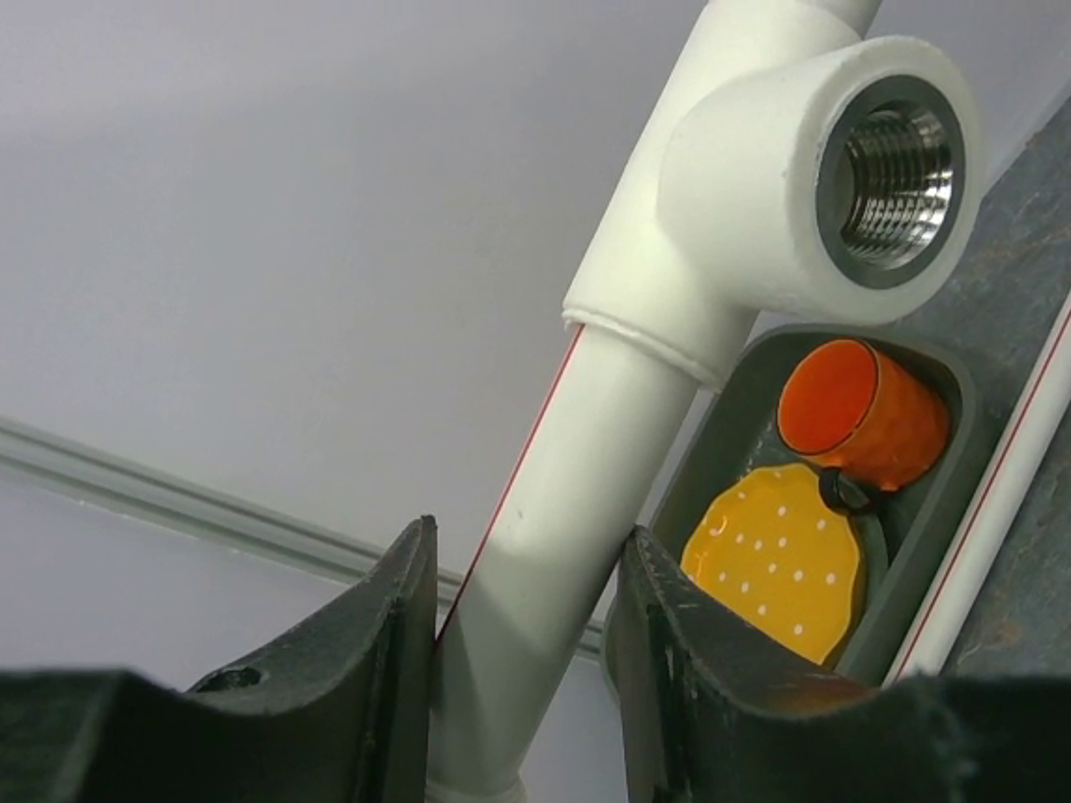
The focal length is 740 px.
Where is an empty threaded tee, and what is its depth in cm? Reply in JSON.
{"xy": [879, 170], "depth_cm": 11.0}
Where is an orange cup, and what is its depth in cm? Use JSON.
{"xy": [862, 413], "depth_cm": 47.4}
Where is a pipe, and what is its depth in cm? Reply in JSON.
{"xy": [561, 505], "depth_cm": 12.8}
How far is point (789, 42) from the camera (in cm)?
11.7
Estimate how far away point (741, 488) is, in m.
0.62
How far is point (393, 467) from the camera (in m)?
0.63
